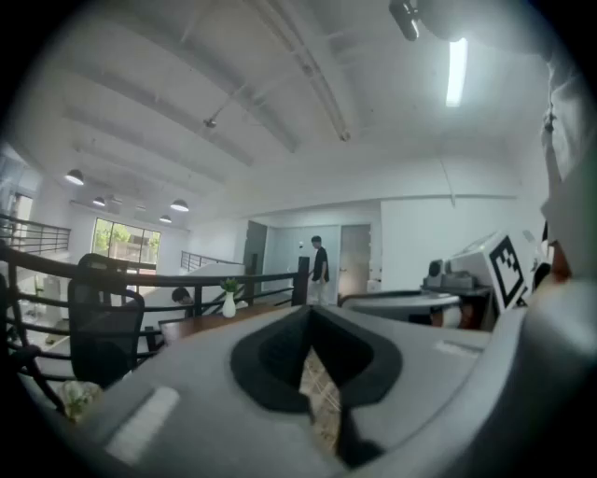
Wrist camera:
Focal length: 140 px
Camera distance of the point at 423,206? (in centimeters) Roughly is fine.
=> about 177 cm
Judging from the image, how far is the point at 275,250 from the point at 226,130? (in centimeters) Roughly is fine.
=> about 435 cm
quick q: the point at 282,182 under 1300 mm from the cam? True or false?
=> false
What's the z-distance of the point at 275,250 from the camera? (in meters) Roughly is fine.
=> about 5.61 m
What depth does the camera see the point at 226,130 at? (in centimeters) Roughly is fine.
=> about 258 cm
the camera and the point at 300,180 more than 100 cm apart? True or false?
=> true
